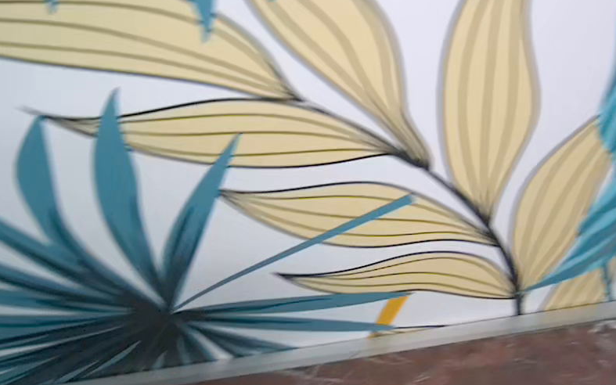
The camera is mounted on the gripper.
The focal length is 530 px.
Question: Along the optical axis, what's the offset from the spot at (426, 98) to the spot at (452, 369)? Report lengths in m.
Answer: ~0.091 metres

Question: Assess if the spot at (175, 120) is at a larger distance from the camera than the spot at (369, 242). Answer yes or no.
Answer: no

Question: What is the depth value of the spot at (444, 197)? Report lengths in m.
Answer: ~0.440 metres

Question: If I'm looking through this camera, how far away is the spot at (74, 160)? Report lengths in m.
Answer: ~0.351 metres

